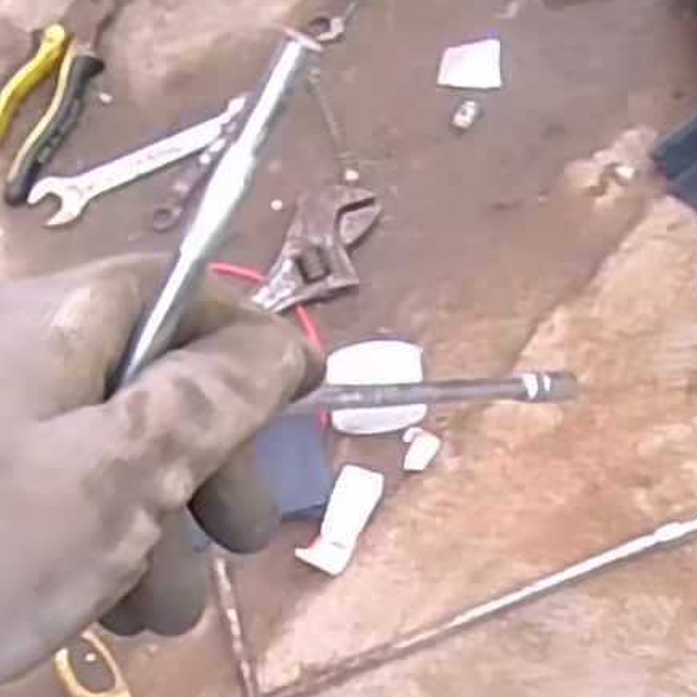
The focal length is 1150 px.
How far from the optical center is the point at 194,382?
9.90 inches

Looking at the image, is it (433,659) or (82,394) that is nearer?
(82,394)

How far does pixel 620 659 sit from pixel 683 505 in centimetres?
9.3

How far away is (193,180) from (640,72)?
0.323 meters

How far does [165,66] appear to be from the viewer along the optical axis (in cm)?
83.6

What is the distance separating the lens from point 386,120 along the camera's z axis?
2.676 feet

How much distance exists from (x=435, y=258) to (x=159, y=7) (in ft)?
0.943

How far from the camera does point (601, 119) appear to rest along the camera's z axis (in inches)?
31.34

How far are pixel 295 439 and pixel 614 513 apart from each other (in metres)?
0.208

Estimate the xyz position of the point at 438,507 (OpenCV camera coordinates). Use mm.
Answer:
(54, 96, 694)

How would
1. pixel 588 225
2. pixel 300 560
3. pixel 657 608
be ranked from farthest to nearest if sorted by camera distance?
1. pixel 588 225
2. pixel 300 560
3. pixel 657 608

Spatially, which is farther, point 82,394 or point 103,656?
point 103,656

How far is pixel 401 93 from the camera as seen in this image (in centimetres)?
82.1

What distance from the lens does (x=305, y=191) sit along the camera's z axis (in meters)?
0.787

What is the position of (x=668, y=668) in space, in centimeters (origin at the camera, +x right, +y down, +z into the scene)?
(16.9, 16.9, 60.4)

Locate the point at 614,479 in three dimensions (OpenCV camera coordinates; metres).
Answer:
(0.154, 0.076, 0.663)

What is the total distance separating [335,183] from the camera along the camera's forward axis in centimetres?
79.3

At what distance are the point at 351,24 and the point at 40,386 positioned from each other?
65.3 cm

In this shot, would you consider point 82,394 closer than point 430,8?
Yes

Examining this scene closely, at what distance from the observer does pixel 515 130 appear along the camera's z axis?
31.58 inches

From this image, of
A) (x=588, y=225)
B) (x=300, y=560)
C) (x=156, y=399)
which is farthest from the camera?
(x=588, y=225)

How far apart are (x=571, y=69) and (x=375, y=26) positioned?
0.475 feet

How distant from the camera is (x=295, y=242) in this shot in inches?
30.35
